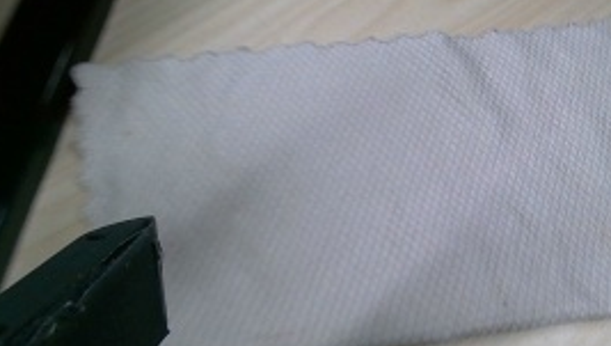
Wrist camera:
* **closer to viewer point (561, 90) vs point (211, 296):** point (211, 296)
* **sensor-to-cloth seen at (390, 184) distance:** 19 centimetres
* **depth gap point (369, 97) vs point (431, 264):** 3 centimetres
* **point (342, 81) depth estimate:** 21 centimetres
